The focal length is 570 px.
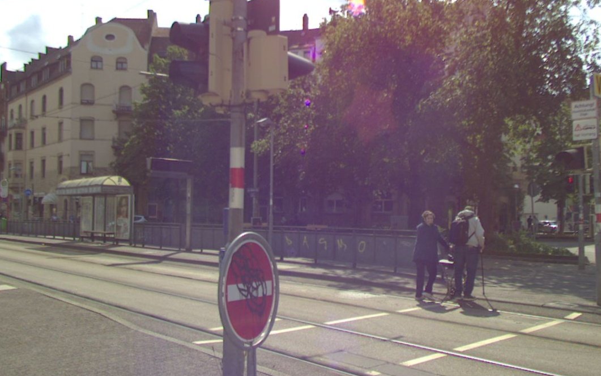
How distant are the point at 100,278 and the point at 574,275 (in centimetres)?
1259

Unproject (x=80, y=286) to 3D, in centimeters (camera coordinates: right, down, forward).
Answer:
(-452, 196, 1147)

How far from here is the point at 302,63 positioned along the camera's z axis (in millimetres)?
4025

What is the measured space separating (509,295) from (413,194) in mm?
18190

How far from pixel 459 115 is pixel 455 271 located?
9147 mm

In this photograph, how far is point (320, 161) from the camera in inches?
1027

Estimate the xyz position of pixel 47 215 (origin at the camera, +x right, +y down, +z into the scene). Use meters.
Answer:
(-26.91, 2.87, 59.54)

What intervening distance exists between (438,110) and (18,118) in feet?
209

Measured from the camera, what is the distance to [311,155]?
27.4 m

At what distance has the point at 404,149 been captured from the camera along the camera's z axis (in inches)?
852

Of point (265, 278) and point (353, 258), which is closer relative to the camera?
point (265, 278)

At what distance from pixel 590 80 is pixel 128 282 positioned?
1784 cm

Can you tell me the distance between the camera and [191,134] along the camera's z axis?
36.5 m

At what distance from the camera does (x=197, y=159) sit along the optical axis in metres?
37.0

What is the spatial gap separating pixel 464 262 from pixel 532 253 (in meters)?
11.0

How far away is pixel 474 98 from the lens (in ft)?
60.4

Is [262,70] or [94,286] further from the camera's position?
[94,286]

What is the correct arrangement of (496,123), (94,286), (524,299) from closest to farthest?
(524,299) → (94,286) → (496,123)

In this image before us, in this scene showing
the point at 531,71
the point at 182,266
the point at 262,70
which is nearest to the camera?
the point at 262,70

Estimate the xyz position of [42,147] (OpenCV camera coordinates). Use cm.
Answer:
(-2841, -427, 6184)

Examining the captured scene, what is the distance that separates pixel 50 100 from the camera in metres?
60.3

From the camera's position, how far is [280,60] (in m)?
3.86

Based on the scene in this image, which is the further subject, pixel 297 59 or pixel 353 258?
pixel 353 258
